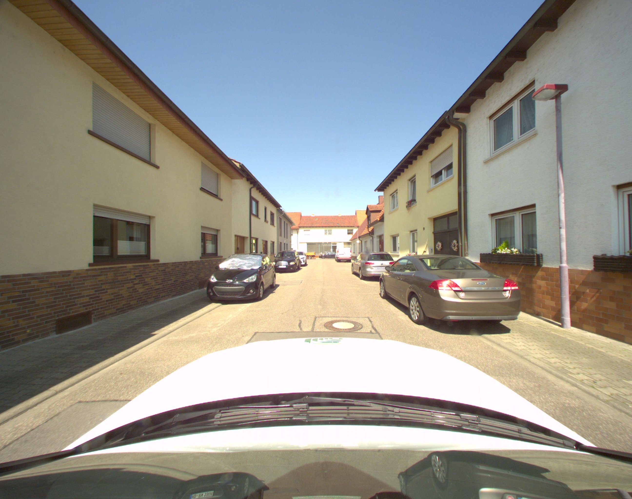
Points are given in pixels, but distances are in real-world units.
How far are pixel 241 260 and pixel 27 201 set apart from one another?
4971 millimetres

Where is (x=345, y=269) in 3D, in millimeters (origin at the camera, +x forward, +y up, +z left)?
(19294, -1718, -2048)

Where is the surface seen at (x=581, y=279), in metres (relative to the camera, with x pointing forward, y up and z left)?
(4.36, -0.57, -4.82)

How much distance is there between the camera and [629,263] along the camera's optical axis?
140 inches

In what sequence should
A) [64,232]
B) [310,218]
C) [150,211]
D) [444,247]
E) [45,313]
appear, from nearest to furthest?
1. [45,313]
2. [64,232]
3. [150,211]
4. [444,247]
5. [310,218]

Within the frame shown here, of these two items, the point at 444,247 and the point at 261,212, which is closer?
the point at 444,247

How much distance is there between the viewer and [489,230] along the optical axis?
6909mm

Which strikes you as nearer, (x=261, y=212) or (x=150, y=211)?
(x=150, y=211)

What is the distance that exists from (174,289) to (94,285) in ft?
9.33

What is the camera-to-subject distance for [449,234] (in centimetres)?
942

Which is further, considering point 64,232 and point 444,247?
point 444,247

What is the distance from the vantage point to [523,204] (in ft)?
18.5

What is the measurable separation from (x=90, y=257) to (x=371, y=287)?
859 cm

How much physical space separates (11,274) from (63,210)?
1356mm

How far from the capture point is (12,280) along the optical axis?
376 cm

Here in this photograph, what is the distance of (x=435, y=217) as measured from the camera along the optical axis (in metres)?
10.6

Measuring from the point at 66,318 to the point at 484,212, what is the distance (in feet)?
34.0

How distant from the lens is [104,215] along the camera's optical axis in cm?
555

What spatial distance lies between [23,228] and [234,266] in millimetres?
4662

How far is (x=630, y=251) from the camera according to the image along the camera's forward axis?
11.6 ft

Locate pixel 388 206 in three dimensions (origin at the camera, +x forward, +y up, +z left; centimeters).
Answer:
(1722, 301, -493)

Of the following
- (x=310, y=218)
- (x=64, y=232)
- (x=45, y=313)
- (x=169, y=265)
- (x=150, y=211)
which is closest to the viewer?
(x=45, y=313)

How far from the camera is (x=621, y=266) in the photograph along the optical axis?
11.9 ft
